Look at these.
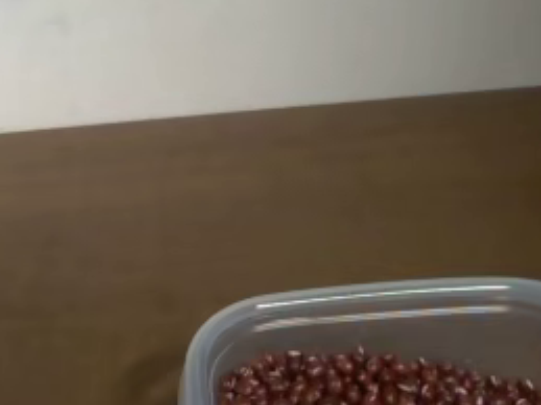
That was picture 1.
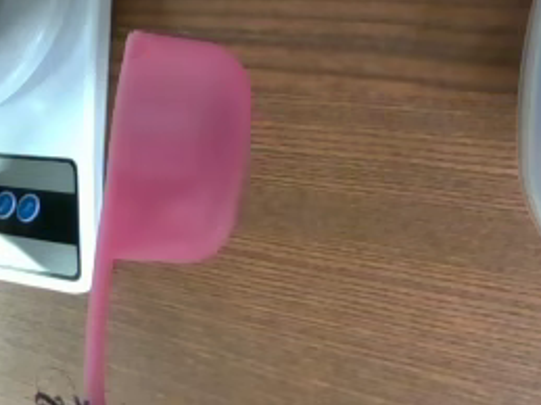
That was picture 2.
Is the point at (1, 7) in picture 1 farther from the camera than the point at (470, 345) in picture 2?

yes

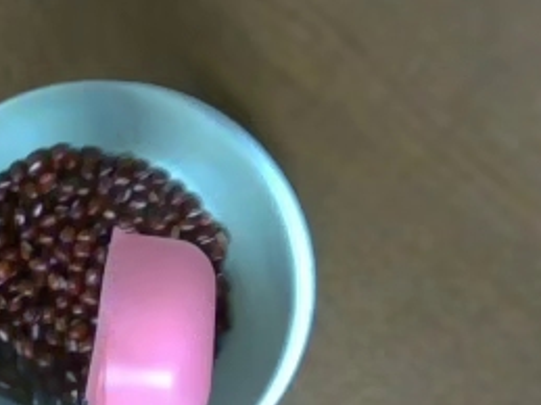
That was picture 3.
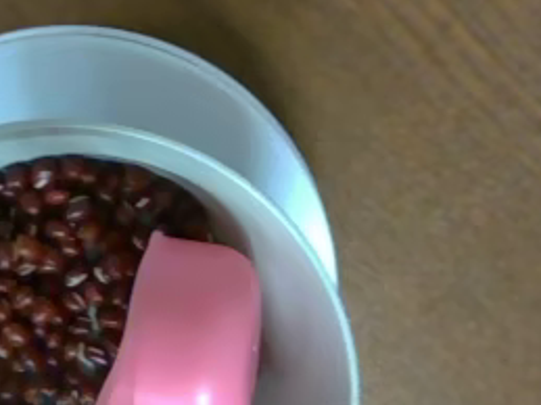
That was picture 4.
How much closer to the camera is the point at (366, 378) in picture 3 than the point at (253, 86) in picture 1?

330 mm

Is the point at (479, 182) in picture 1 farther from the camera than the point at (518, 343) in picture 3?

yes

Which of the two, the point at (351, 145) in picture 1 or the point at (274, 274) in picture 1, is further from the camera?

the point at (351, 145) in picture 1

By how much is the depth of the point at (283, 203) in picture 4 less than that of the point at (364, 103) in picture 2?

90 mm

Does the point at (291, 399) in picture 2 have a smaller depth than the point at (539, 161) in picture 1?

yes

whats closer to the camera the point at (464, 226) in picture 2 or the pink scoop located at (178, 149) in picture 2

the pink scoop located at (178, 149) in picture 2

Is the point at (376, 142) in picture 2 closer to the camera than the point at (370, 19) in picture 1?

yes

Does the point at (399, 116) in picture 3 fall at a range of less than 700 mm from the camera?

yes

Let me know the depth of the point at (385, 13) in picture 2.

~264 mm

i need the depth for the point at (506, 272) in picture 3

~310 mm

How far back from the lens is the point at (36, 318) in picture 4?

~154 mm

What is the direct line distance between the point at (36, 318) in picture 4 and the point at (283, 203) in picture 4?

~68 mm

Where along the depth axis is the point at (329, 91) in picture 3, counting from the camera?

~301 mm

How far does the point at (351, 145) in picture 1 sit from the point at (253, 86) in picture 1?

~111 mm

